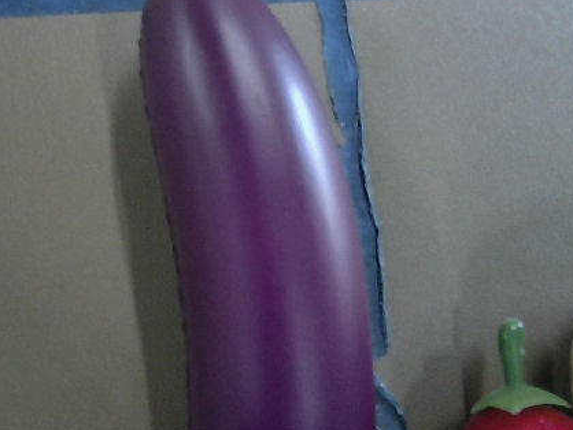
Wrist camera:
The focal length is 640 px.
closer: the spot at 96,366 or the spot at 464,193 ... the spot at 96,366
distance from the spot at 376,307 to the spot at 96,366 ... 7 cm
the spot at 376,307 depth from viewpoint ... 17 cm
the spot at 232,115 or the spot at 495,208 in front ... the spot at 232,115
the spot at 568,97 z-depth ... 19 cm
